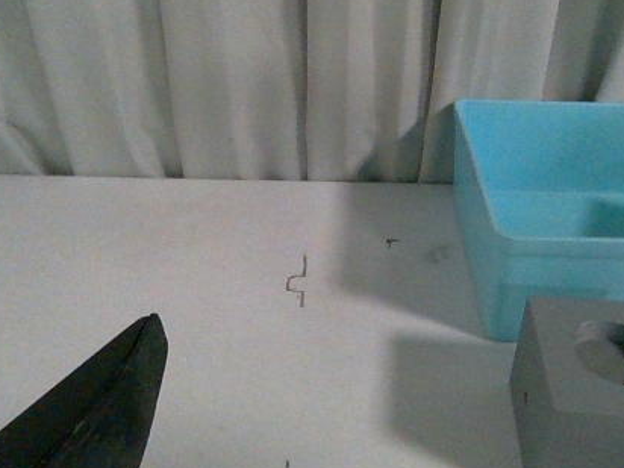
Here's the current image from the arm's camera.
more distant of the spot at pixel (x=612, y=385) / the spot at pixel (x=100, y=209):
the spot at pixel (x=100, y=209)
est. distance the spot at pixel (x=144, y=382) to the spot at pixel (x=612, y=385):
29.5 centimeters
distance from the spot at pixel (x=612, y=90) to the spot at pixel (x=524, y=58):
10.1 centimeters
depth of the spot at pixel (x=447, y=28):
52.9 centimeters
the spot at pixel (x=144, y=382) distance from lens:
9.4 centimeters
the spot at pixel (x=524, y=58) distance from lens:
55.0 centimeters
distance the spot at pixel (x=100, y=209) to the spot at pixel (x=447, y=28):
38.1 centimeters
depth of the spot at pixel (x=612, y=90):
57.1 centimeters
